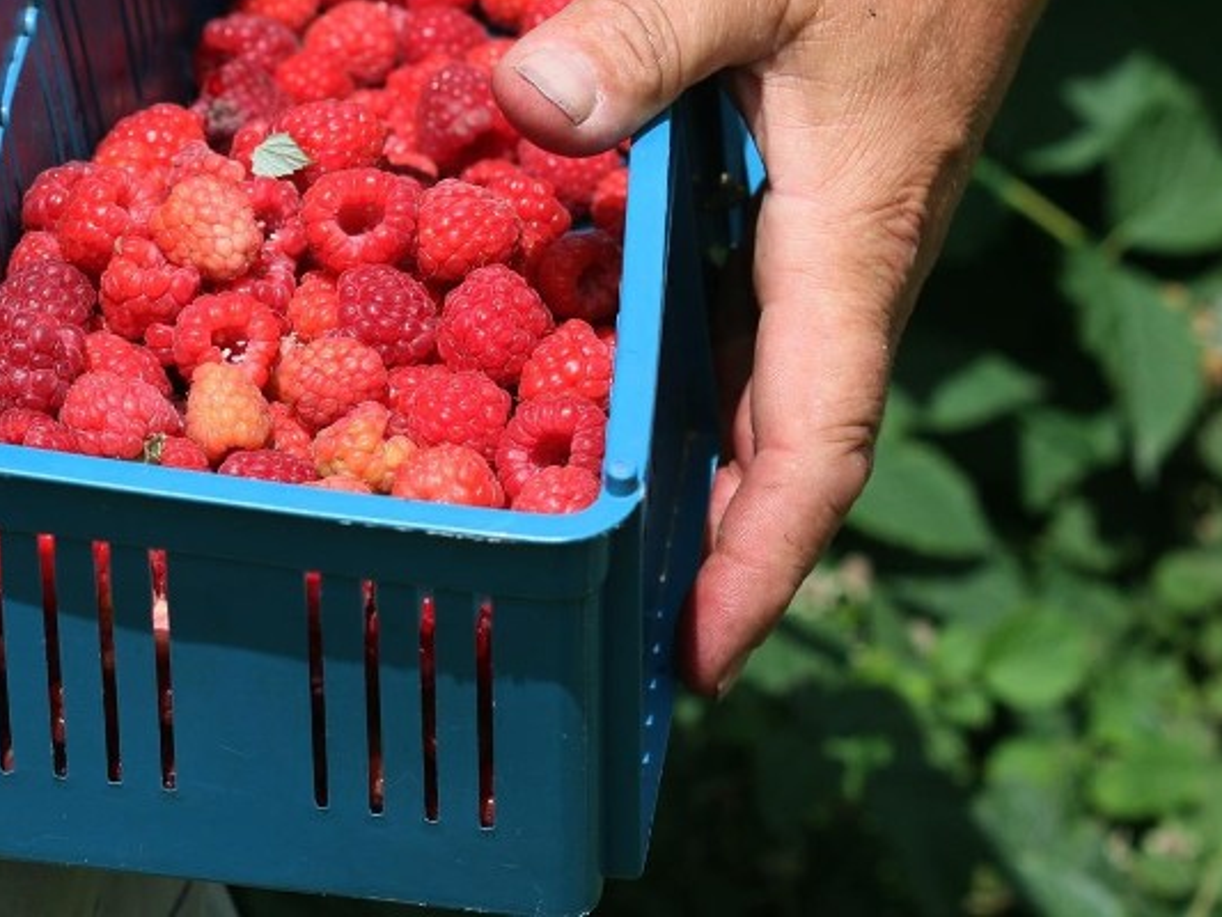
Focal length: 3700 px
deeper of the ripe red raspberry near (491, 324) and the green leaf near (1138, 351)	the green leaf
deeper of point (246, 601) and point (977, 679)	point (977, 679)
deeper of point (147, 308) and point (886, 711)	point (886, 711)
measured distance the ripe red raspberry near (491, 324) to the green leaf near (1138, 351)	0.488 meters
